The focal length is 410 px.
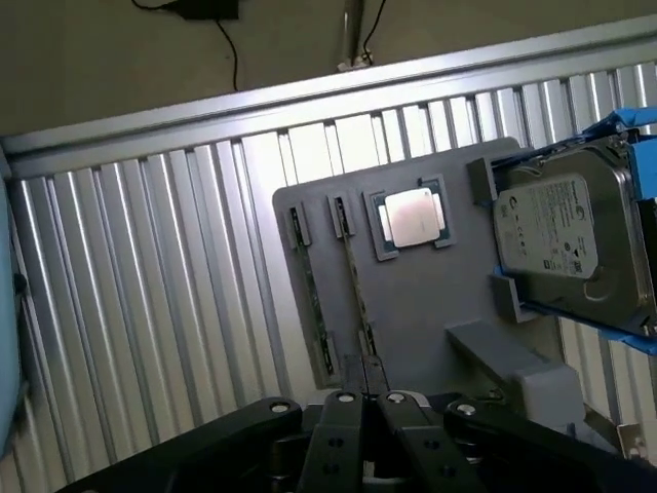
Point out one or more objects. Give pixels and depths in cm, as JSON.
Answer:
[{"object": "slatted table", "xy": [154, 308], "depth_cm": 34.2}, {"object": "grey holder", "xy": [431, 303], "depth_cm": 33.3}]

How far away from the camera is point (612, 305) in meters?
0.209

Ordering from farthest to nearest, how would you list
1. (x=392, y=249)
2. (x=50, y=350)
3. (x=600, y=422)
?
(x=50, y=350) > (x=392, y=249) > (x=600, y=422)

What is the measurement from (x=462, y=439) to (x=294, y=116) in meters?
0.290

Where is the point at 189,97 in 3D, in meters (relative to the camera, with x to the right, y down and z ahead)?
(-0.415, -0.463, 1.206)

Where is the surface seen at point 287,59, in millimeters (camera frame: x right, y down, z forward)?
(-117, -568, 1189)

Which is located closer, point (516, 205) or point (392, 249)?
point (516, 205)

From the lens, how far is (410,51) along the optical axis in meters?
1.165

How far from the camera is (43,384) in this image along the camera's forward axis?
0.344m

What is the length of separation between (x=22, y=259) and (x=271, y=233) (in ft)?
0.700

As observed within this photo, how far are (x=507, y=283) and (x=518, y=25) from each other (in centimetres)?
118.5

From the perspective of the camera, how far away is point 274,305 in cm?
34.1

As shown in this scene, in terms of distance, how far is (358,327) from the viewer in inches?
13.11

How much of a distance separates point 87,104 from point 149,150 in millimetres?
1103

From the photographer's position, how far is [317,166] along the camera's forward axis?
0.337 meters

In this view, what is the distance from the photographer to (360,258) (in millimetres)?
331

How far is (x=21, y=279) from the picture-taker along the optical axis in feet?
1.048

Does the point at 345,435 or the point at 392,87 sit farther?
the point at 392,87
